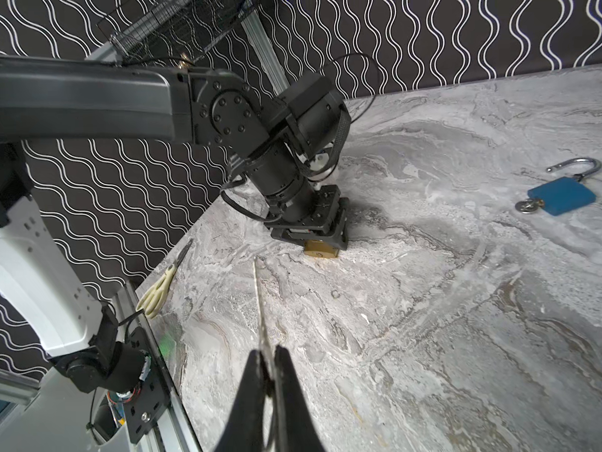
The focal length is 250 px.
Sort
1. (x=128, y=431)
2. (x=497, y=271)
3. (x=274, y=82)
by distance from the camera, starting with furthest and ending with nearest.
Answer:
(x=274, y=82), (x=128, y=431), (x=497, y=271)

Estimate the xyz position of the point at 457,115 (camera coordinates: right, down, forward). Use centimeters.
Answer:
(26.7, -18.0, 47.4)

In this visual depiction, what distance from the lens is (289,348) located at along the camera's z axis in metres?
0.342

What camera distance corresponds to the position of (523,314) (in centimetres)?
27.2

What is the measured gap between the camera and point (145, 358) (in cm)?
41.2

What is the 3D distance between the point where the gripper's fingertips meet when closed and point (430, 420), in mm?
233

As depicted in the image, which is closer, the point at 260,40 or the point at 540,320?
the point at 540,320

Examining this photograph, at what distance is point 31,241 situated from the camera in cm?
22.7

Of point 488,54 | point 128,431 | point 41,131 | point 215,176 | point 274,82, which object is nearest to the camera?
point 41,131

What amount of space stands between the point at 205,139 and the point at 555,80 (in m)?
0.524

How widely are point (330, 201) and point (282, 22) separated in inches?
24.27

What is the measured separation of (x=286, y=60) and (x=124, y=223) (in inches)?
25.64

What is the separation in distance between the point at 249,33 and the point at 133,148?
0.462 metres

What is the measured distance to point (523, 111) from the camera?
420 mm

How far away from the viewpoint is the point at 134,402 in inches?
14.79

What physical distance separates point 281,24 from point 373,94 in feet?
1.070

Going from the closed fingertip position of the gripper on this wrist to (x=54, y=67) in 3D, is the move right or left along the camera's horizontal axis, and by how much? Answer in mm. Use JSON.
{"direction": "left", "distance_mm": 177}

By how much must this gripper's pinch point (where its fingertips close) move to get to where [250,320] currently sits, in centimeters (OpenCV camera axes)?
(-6.9, 9.2, 30.4)

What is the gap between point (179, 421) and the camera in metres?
0.342

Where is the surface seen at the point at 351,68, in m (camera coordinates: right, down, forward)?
(0.128, -0.385, 0.672)

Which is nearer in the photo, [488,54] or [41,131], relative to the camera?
[41,131]

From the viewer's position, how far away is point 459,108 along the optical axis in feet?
1.583

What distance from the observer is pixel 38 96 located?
0.168 meters

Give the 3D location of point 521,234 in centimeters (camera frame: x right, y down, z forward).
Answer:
(24.2, 0.8, 31.7)

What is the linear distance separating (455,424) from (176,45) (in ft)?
2.675

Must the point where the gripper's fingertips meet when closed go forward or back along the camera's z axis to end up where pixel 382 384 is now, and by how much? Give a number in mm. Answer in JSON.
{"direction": "forward", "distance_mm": 185}

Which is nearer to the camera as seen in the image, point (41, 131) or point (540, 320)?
point (41, 131)
